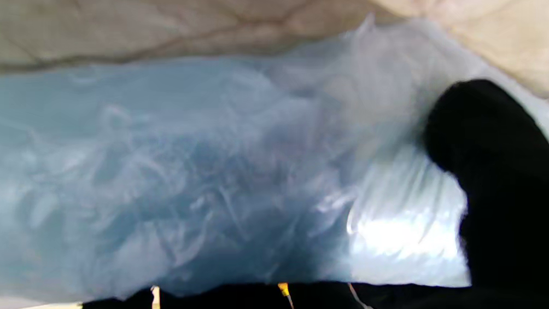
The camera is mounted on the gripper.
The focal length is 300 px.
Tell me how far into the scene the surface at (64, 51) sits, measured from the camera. approx. 8.1 centimeters
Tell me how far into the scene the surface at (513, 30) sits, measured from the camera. approx. 10.1 centimeters
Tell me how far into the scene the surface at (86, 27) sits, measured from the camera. approx. 7.4 centimeters
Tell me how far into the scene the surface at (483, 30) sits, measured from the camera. approx. 9.7 centimeters
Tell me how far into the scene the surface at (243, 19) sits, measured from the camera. approx. 8.0 centimeters
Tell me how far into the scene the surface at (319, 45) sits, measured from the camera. approx. 8.6 centimeters
